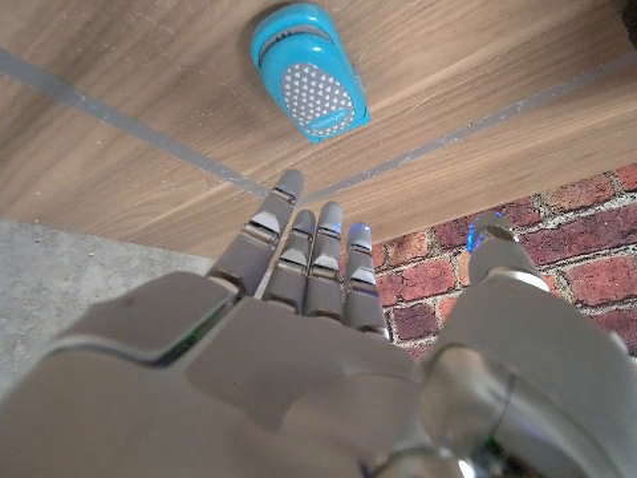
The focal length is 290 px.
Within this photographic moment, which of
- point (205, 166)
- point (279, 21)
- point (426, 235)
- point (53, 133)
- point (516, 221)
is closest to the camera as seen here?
point (279, 21)

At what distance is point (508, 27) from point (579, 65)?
3.51 inches

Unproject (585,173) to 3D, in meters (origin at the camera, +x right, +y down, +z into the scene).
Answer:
(0.399, -0.091, 0.394)

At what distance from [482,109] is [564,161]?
0.202 meters

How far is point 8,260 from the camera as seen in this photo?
1.154ft

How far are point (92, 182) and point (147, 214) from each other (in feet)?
0.237

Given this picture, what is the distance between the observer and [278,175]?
328 millimetres

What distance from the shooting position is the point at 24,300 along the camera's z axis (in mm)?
352

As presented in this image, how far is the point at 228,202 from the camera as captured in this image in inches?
14.54

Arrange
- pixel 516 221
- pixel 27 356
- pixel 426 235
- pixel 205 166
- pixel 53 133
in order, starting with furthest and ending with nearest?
pixel 426 235, pixel 516 221, pixel 27 356, pixel 205 166, pixel 53 133

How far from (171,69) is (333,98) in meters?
0.104

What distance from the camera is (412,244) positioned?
57.0cm

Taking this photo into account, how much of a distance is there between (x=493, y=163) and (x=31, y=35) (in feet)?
1.327

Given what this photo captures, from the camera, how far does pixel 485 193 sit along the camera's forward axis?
1.378 ft

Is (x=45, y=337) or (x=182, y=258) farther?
(x=182, y=258)

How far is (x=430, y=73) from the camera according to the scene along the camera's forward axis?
217 millimetres

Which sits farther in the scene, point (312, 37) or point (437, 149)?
point (437, 149)

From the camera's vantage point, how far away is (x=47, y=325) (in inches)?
14.18

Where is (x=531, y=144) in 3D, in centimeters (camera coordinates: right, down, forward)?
(24.5, -10.1, 31.3)

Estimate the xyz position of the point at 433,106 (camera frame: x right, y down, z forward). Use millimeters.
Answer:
(101, -106, 250)

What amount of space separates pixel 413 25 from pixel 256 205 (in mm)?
255

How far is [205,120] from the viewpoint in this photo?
9.70 inches

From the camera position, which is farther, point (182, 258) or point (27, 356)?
point (182, 258)
